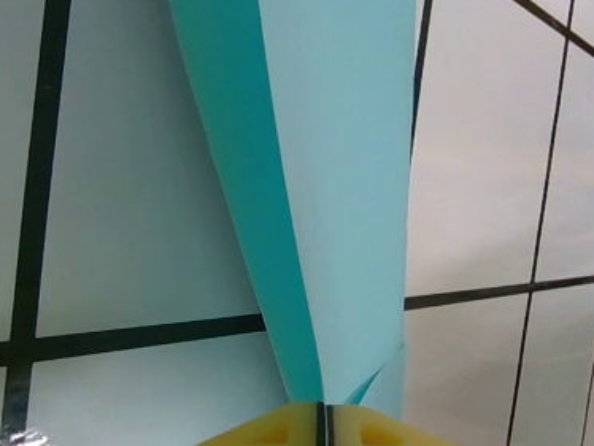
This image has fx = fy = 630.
**Question:** what is the distance from camera to pixel (350,310) minus the distance to pixel (159,251)
Tell me briefly.
**Answer:** The camera's distance to pixel (350,310) is greater than its distance to pixel (159,251) by 0.037 m.

**Question:** How far off is pixel (293,145) from whoever took this picture? Tell me briefly.
**Answer:** Measured from the camera, pixel (293,145) is 0.128 m away.

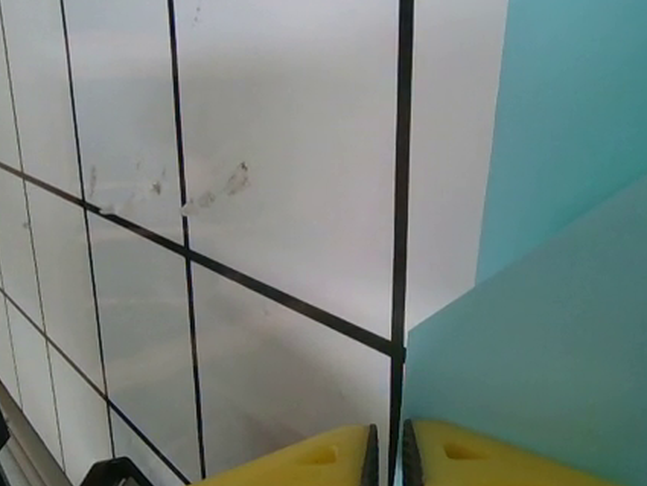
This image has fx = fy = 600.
**Question:** what is the distance from camera to pixel (219,442) minus the distance to pixel (258,90)
Tell me briefly.
**Answer:** The camera's distance to pixel (219,442) is greater than its distance to pixel (258,90) by 0.059 m.

**Question:** How far off is pixel (337,459) from whoever took this picture? Tell me briefly.
**Answer:** Measured from the camera, pixel (337,459) is 0.077 m away.

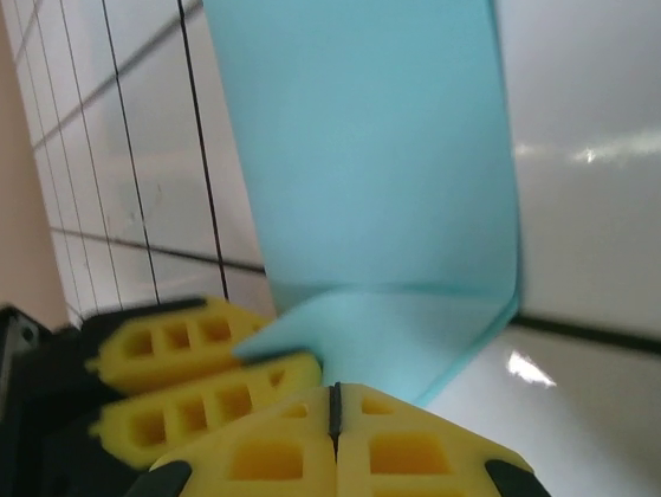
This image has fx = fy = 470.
**Question:** what is the distance from camera to pixel (427,329) minus the distance to pixel (435,419)
Tell me briefly.
**Answer:** The camera's distance to pixel (427,329) is greater than its distance to pixel (435,419) by 0.038 m.

**Question:** How far off is pixel (658,72) from whoever took this picture? Tell me briefly.
**Answer:** Measured from the camera, pixel (658,72) is 0.068 m away.

